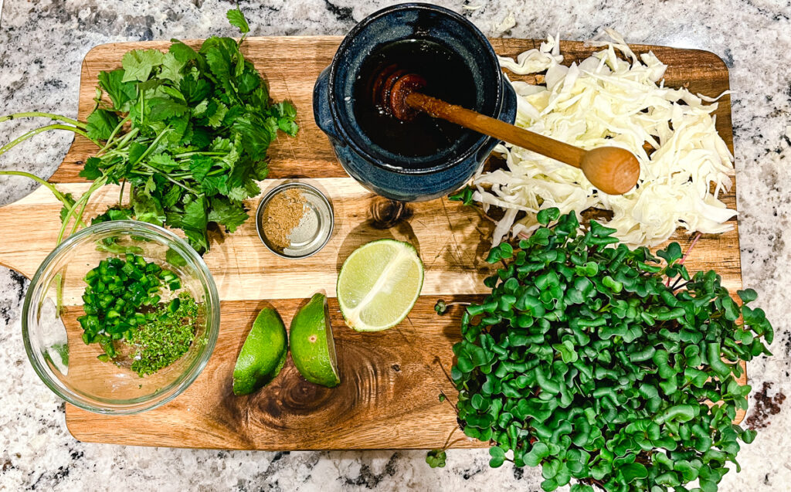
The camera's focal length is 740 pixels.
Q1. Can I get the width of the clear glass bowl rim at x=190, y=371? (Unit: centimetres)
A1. 11 centimetres.

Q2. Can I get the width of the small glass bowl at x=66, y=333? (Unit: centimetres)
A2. 11 centimetres.

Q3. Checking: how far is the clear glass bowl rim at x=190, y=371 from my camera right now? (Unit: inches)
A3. 17 inches.

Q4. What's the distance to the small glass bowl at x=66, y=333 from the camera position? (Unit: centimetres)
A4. 44 centimetres.

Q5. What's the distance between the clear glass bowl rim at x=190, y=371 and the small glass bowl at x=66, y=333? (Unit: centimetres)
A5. 8 centimetres.

